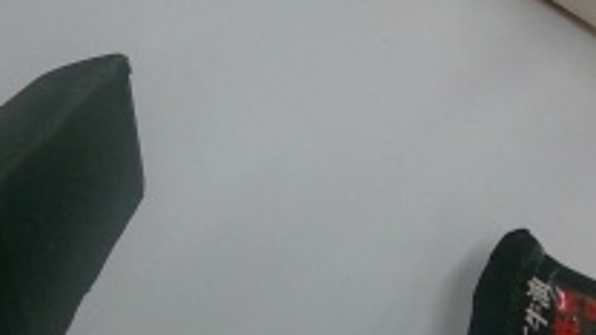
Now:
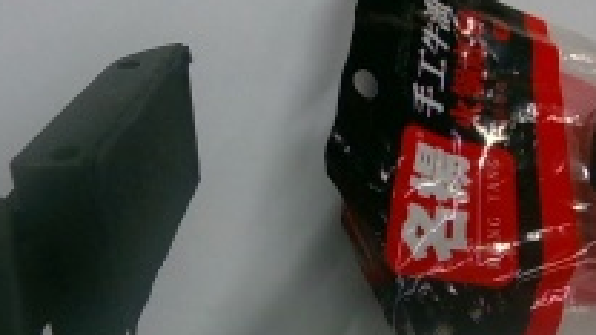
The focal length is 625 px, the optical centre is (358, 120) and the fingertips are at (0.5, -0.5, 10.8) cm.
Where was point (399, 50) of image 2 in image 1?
[506, 330]
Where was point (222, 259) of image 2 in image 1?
out of view
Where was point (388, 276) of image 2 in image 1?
out of view
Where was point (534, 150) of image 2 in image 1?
out of view
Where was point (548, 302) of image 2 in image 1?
out of view
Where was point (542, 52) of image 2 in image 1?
out of view
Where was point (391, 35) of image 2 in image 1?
[500, 318]
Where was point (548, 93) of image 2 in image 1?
out of view
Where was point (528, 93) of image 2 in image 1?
out of view
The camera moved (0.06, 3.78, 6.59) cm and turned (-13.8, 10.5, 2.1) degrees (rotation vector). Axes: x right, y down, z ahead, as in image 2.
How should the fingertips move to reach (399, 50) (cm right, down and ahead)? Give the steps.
In image 1: (506, 330)
Lens distortion: small
Corrected for the turn = (506, 330) rotated by (13.8, -10.5, -2.1) degrees = (389, 166)
Shift in y = 166 - 50 = 116 px
Pixels from centre = 166 - 120 = 46 px
Depth = (focal length × move down - pixels from centre × move ahead) / shift = (625 × 3.78 - 46 × 6.59) / 116 = (2362.5 - 303.14) / 116 = 2059.36 / 116 = 17.8 cm
Right of the camera = (x - centre x) × depth / focal length = (399 - 358) × 17.8 / 625 = 1.2 cm
Down from the camera = (y - centre y) × depth / focal length = (50 - 120) × 17.8 / 625 = -2.0 cm
Offset = (right, down, depth) - fingertips = (1.2, -2.0, 17.8) - (0.5, -0.5, 10.8) = (0.7, -1.5, 7.0) cm
If I closed now, would that point be between the fingertips? no
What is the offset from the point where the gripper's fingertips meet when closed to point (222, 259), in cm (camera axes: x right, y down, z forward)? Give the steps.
In image 1: out of view, so can't triangulate
Depth by eye ≈ 14.7 cm
Right of the camera = (x - centre x) × depth / focal length = (222 - 358) × 14.7 / 625 = -3.2 cm
Down from the camera = (y - centre y) × depth / focal length = (259 - 120) × 14.7 / 625 = 3.3 cm
Offset = (right, down, depth) - fingertips = (-3.2, 3.3, 14.7) - (0.5, -0.5, 10.8) = (-3.7, 3.8, 3.9) cm
If I closed now, would that point be between the fingertips? no
